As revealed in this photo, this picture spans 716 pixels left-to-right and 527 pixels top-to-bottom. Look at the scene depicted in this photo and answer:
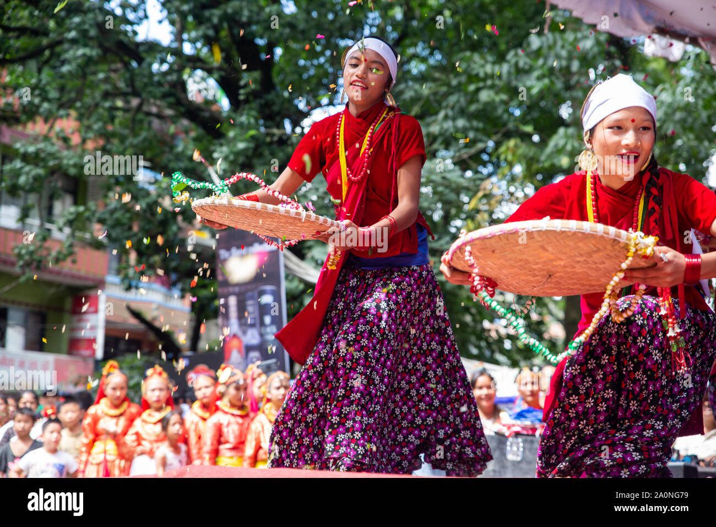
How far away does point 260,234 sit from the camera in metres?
3.07

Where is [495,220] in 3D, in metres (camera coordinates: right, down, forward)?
(1.46, -0.46, 7.81)

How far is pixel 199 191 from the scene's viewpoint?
834cm

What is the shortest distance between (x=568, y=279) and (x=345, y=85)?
4.43ft

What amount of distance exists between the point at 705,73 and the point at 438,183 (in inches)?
114

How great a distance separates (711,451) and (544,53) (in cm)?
480

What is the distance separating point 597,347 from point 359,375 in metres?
0.91

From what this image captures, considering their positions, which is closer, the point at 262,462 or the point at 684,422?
the point at 684,422

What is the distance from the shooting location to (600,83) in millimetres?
2867

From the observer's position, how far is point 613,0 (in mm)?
4332

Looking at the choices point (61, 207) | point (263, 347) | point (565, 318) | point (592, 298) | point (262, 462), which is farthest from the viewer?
point (61, 207)

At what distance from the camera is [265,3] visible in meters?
9.74

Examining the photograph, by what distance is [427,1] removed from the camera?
10570 mm

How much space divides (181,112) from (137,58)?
2.84 feet

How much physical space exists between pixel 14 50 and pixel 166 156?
2854 mm

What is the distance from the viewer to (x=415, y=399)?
10.5 ft

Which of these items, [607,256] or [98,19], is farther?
[98,19]

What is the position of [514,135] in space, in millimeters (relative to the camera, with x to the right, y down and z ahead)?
(1941, -1586, 9109)

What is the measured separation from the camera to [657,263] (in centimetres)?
238

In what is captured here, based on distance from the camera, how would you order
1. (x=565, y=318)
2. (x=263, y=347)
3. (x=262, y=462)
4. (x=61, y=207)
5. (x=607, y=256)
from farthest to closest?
(x=61, y=207) > (x=565, y=318) > (x=263, y=347) > (x=262, y=462) > (x=607, y=256)

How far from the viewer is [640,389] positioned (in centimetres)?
267

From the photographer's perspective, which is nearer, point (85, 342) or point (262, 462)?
point (262, 462)

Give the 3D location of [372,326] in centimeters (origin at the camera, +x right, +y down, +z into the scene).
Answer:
(6, 26, 298)
